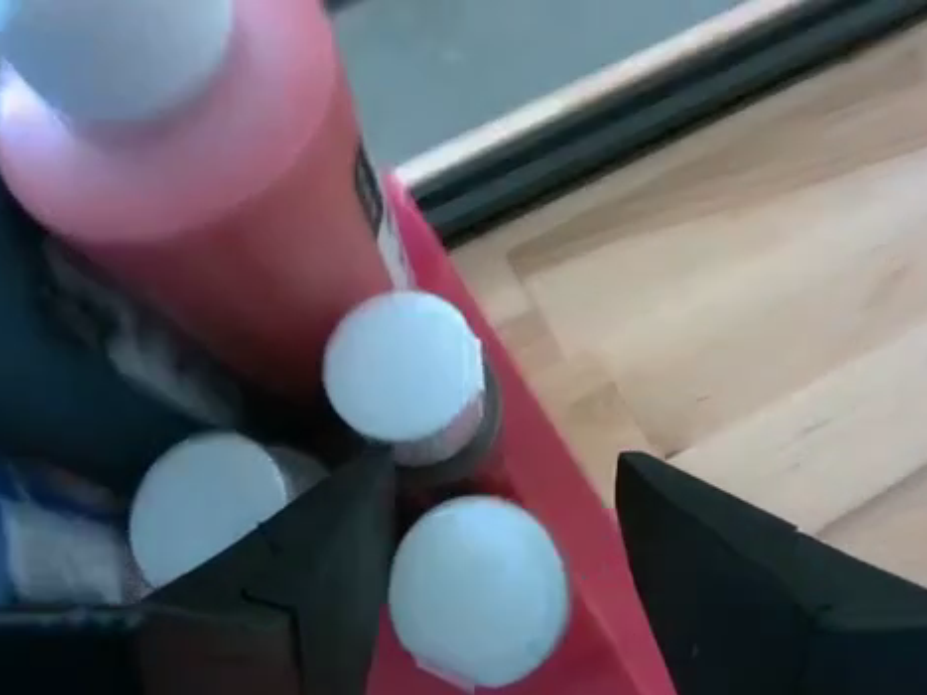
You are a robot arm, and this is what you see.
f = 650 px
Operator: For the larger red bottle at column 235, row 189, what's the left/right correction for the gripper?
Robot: 0.037m left.
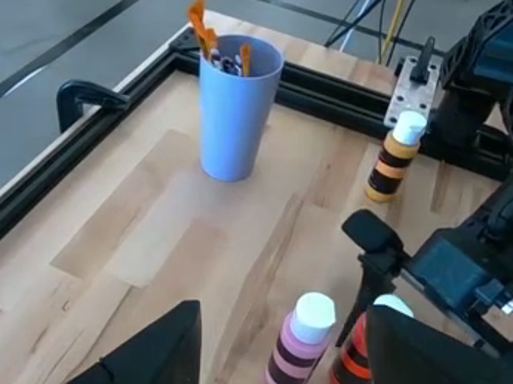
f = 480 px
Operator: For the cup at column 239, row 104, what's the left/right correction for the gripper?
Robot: 0.013m left.
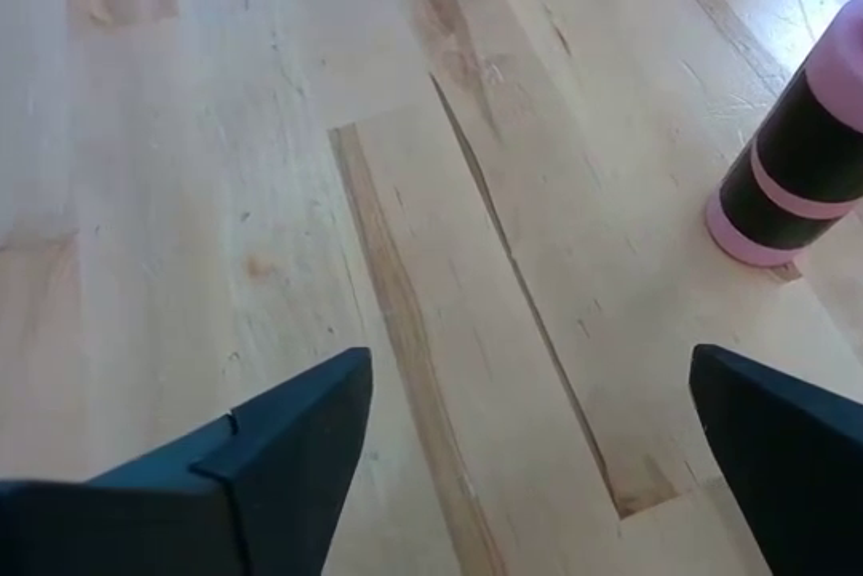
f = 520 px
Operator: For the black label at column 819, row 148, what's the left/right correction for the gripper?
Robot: 0.065m right.
